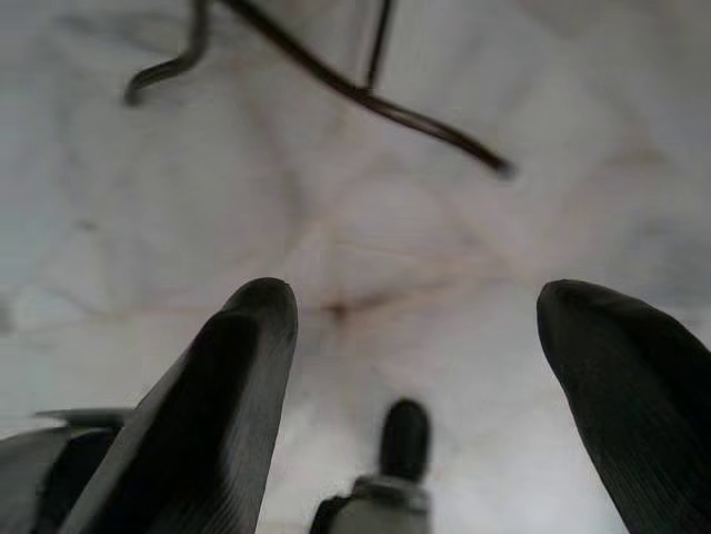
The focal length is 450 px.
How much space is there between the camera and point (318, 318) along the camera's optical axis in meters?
0.68

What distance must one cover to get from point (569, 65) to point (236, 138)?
60.0cm

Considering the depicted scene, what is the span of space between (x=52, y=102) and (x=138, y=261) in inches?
14.10

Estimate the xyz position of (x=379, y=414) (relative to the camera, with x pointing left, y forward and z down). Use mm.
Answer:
(-35, 634, 208)

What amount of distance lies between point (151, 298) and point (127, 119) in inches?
13.08

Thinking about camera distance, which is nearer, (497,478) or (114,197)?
(497,478)

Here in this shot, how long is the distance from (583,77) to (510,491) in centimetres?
68.3

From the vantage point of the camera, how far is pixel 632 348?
0.07 meters

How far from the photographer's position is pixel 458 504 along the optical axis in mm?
606

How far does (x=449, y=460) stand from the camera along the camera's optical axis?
0.61 metres

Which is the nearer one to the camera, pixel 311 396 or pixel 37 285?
pixel 311 396

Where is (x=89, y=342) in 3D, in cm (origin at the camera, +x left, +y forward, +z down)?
(46.6, 78.8, 13.2)

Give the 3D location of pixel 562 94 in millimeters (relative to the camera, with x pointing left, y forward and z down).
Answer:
(-360, 770, -298)

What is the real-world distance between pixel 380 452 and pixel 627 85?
74.3 cm

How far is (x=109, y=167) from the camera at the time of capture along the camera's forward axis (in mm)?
815

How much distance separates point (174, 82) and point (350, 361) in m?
0.59

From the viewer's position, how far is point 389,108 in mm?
599

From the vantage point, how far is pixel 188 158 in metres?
0.80

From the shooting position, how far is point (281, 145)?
0.78 metres

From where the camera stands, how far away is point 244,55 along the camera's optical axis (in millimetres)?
795

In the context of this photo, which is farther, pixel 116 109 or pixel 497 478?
pixel 116 109
